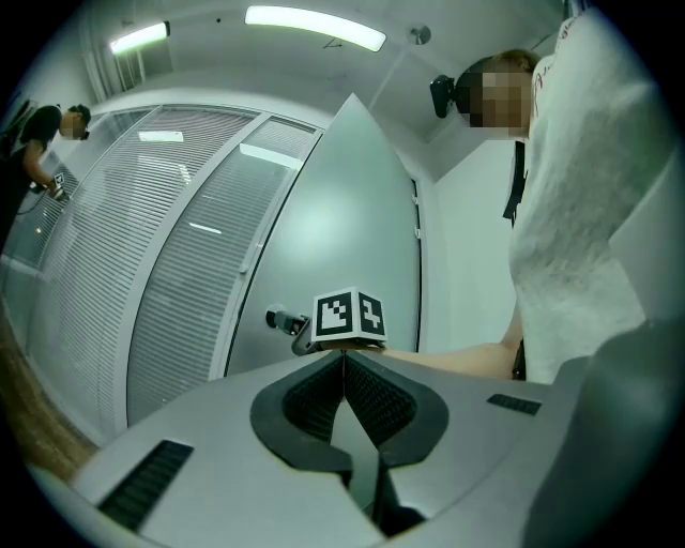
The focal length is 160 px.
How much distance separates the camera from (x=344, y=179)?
902mm

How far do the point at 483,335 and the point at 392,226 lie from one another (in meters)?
0.810

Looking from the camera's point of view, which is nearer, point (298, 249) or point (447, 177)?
point (298, 249)

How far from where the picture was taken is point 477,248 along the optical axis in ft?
2.770

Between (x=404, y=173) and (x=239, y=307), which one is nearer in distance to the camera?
(x=239, y=307)

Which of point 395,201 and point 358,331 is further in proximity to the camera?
point 395,201

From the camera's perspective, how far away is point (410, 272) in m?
0.891

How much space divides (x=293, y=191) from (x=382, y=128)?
1.439 m

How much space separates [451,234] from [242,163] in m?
1.439

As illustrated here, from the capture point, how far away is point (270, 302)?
1.885 feet

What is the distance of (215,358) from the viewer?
0.450m

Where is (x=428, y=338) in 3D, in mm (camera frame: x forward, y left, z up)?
(788, -466, -367)

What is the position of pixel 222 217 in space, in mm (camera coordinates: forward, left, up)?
(599, 535, 239)

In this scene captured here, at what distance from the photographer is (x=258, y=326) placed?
0.540m

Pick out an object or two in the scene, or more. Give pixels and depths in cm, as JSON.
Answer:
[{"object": "door handle", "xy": [280, 319], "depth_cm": 26.2}]

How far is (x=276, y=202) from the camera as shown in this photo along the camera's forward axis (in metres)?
0.700

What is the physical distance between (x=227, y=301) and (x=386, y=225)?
886 millimetres

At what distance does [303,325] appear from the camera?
0.234 m
